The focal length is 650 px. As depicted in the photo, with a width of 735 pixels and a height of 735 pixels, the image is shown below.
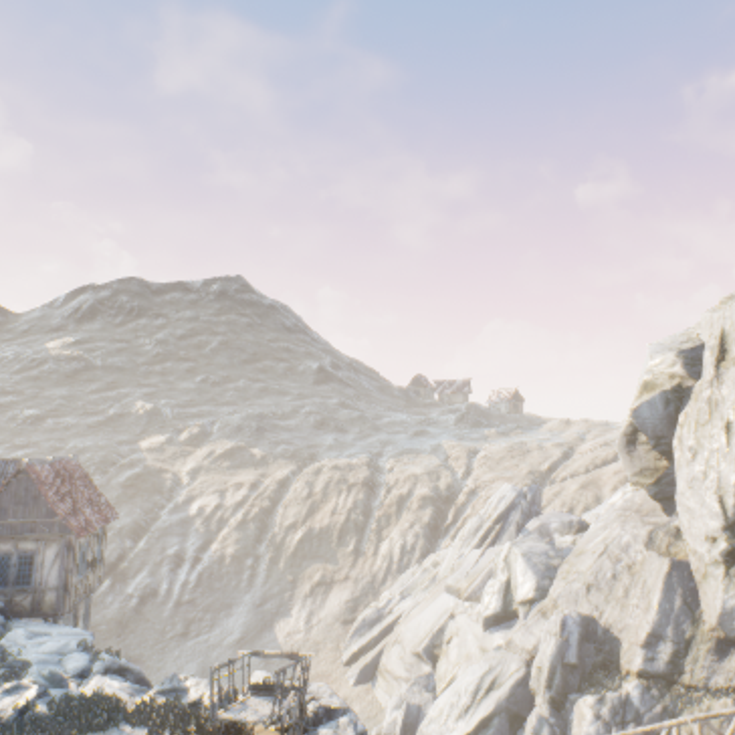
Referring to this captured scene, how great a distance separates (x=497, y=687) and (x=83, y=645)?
20048 mm

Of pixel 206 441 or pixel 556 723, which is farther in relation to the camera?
pixel 206 441

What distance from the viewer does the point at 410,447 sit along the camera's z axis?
8113 cm

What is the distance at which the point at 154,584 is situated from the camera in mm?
53583

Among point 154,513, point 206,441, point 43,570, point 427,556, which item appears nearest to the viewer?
point 43,570

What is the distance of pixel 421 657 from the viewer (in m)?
41.0

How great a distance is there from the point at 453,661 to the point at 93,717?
25.9 m

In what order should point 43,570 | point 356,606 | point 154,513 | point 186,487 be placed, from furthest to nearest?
point 186,487, point 154,513, point 356,606, point 43,570

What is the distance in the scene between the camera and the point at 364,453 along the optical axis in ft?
257

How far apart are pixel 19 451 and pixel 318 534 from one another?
36.8 meters

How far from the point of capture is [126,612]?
5090cm

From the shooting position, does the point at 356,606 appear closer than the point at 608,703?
No

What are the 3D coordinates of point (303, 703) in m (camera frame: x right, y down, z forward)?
(-1.54, 8.20, 17.42)

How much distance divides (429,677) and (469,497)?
24662 millimetres

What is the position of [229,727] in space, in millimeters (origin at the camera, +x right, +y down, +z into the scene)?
(-3114, 8061, 16089)

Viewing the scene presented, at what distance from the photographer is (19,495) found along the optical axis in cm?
2796

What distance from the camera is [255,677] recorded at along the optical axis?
18.8m

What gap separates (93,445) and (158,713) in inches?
2576

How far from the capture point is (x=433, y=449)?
264 ft

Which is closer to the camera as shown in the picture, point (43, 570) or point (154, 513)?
point (43, 570)

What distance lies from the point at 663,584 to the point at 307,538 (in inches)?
1374

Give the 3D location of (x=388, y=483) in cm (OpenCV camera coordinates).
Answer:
(228, 1135, 6774)

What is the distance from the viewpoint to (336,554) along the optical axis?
57.7m
